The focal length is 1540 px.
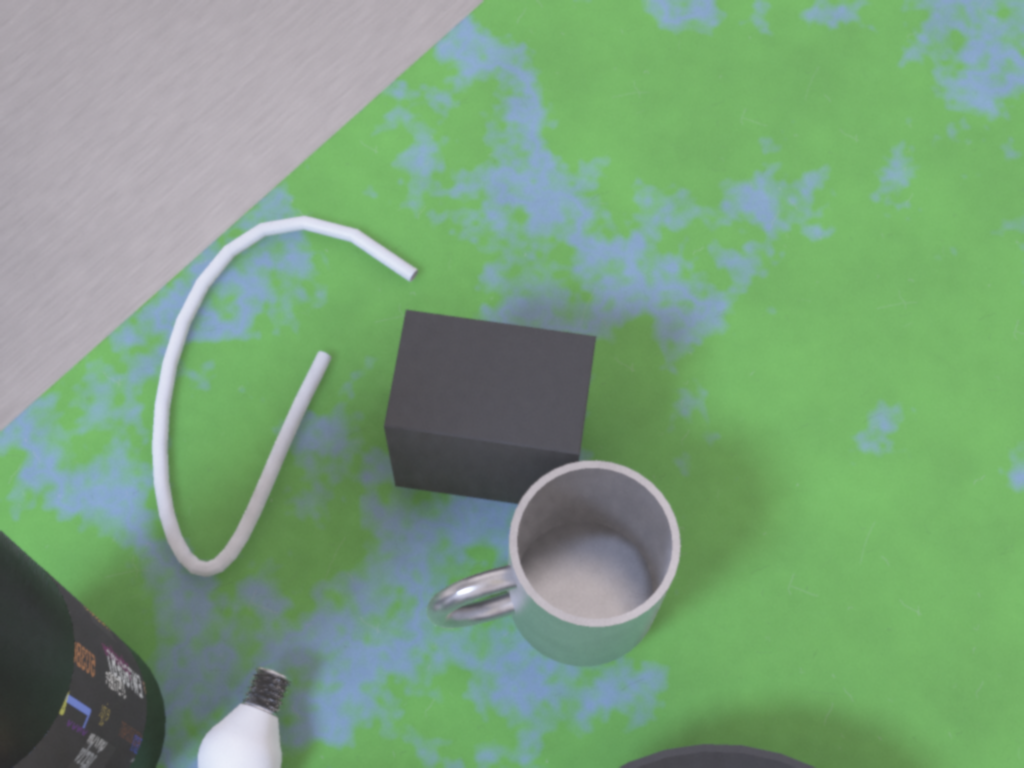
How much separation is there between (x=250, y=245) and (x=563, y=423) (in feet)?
0.67

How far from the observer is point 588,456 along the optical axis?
0.70 metres

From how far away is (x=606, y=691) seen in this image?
667mm

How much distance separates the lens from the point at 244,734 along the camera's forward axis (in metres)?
0.63

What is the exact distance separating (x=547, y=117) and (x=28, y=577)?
0.39 m

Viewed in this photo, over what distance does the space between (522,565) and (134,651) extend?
17.2 centimetres

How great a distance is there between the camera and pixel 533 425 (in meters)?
0.62

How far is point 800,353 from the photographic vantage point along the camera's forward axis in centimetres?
72.5

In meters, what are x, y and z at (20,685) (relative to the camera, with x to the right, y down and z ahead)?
(-0.149, 0.091, 0.464)

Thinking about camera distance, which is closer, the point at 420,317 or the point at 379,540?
the point at 420,317

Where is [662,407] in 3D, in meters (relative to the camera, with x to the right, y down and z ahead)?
(0.070, 0.011, 0.714)

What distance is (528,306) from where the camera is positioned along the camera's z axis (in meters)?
0.73

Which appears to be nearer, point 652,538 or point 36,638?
point 36,638

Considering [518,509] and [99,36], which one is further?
[99,36]

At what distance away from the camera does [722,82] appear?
30.61 inches

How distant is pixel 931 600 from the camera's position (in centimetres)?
68.3

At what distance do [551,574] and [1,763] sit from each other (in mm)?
265
